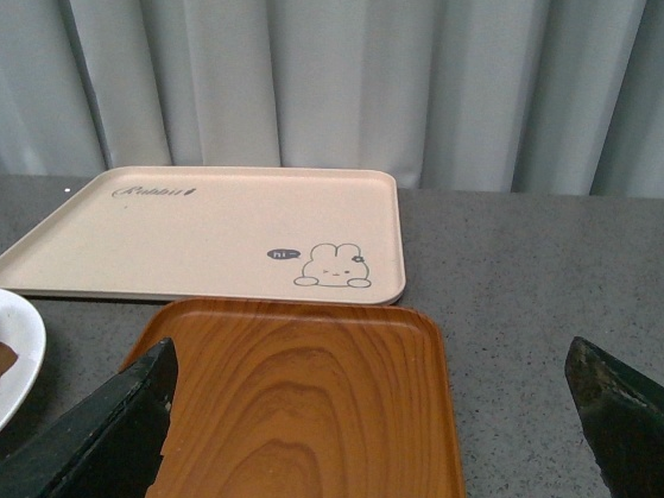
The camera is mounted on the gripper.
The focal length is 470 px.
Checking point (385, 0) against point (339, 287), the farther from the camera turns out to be point (385, 0).
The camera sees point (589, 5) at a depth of 497 millimeters.
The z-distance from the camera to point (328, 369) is 341 millimeters.
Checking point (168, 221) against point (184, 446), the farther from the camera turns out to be point (168, 221).
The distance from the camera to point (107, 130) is 589 millimeters.
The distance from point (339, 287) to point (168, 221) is 225 millimeters.
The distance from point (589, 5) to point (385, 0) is 217 millimeters.
